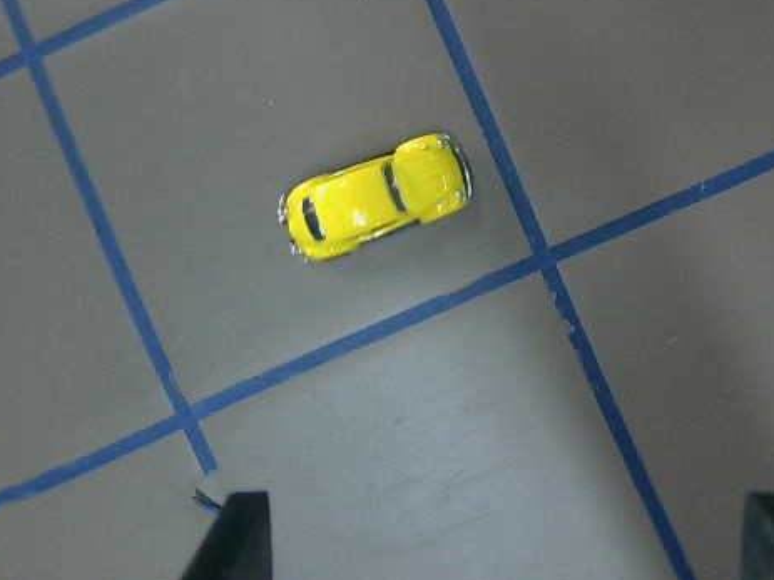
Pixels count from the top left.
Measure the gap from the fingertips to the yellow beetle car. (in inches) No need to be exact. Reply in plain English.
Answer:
Distance from the fingertips to the yellow beetle car: 10 in.
